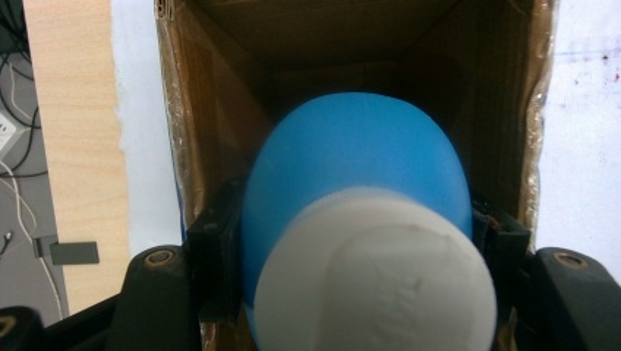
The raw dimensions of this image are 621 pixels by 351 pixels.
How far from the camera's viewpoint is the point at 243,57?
0.468ft

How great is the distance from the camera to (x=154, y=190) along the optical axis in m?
0.268

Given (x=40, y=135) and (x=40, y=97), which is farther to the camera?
(x=40, y=135)

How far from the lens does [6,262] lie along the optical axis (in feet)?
3.420

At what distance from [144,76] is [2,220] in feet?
3.835

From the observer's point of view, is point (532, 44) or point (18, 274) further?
point (18, 274)

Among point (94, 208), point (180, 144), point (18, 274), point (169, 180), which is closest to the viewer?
point (180, 144)

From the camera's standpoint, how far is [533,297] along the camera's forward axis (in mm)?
66

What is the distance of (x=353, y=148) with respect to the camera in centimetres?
6.7

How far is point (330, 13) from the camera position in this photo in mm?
96

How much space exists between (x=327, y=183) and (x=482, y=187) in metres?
0.048

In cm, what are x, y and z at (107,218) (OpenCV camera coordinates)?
(-18.6, 3.9, 28.9)

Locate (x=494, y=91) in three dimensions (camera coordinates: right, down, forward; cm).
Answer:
(5.6, -2.6, 9.7)

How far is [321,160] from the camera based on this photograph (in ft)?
0.220

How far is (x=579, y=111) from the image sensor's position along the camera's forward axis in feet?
0.776

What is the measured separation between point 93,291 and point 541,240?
15.73 inches

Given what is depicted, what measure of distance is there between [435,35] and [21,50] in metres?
1.238

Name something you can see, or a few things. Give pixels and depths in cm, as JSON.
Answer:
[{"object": "white cap", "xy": [374, 280], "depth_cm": 5.3}, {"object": "open cardboard box", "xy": [221, 132], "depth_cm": 11.8}, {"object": "blue bottle", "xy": [359, 167], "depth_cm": 6.6}]
